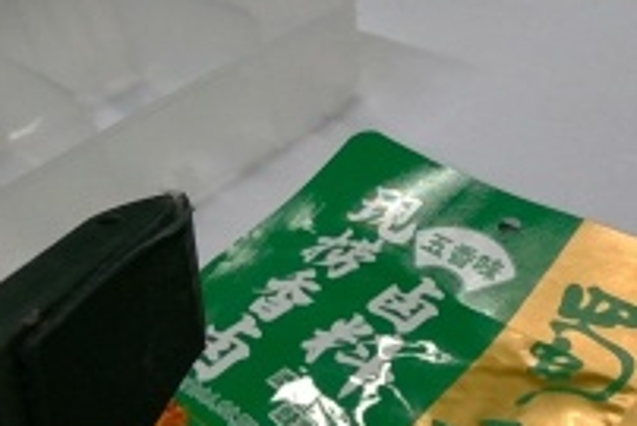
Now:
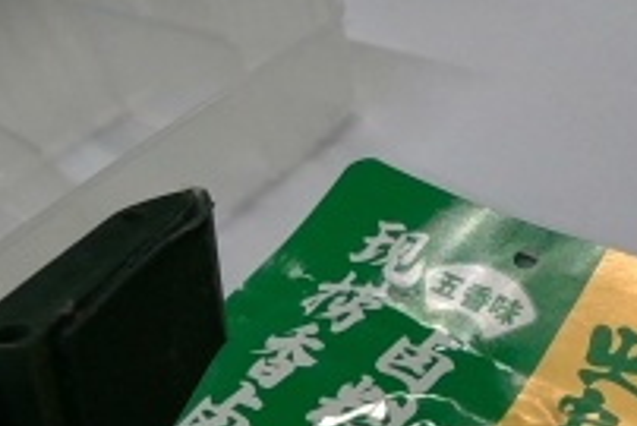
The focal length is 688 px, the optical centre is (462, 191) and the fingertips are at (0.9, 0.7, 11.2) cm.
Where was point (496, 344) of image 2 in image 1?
[478, 295]
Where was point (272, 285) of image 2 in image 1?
[275, 236]
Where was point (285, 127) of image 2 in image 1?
[294, 99]
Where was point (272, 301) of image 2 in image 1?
[275, 249]
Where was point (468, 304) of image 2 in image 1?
[454, 261]
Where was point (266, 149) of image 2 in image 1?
[276, 118]
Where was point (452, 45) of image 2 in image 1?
[454, 40]
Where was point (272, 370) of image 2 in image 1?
[272, 307]
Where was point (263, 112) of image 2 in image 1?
[275, 82]
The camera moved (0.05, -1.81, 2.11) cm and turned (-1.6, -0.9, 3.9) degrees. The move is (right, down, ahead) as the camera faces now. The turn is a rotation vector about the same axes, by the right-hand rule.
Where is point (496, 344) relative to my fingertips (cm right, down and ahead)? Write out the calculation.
Match in image 1: (478, 295)
Lens distortion: small
Without the rotation = (478, 295) rotated by (1.6, 0.9, -3.9) degrees = (495, 274)
Disparity in y = 274 - 344 = -70 px
Pixels from centre = 274 - 191 = 83 px
Depth = (focal length · move down - pixels from centre · move ahead) / disparity = (688 · (-1.81) - 83 · 2.11) / (-70) = (-1245.28 - 175.13) / (-70) = -1420.41 / (-70) = 20.3 cm
Right of the camera = (x - centre x) · depth / focal length = (496 - 462) · 20.3 / 688 = 1.0 cm
Down from the camera = (y - centre y) · depth / focal length = (344 - 191) · 20.3 / 688 = 4.5 cm
From the fingertips = (right, down, depth) - fingertips = (1.0, 4.5, 20.3) - (0.9, 0.7, 11.2) = (0.1, 3.8, 9.1) cm
Would closing now pinch that exact spot? no
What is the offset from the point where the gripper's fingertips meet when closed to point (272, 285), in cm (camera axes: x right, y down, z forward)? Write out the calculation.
Match in image 1: (275, 236)
Lens distortion: small
Without the rotation = (275, 236) rotated by (1.6, 0.9, -3.9) degrees = (290, 229)
Disparity in y = 229 - 285 = -56 px
Pixels from centre = 229 - 191 = 38 px
Depth = (focal length · move down - pixels from centre · move ahead) / disparity = (688 · (-1.81) - 38 · 2.11) / (-56) = (-1245.28 - 80.18) / (-56) = -1325.46 / (-56) = 23.7 cm
Right of the camera = (x - centre x) · depth / focal length = (272 - 462) · 23.7 / 688 = -6.5 cm
Down from the camera = (y - centre y) · depth / focal length = (285 - 191) · 23.7 / 688 = 3.2 cm
From the fingertips = (right, down, depth) - fingertips = (-6.5, 3.2, 23.7) - (0.9, 0.7, 11.2) = (-7.4, 2.5, 12.5) cm
Would closing now pinch that exact spot? no
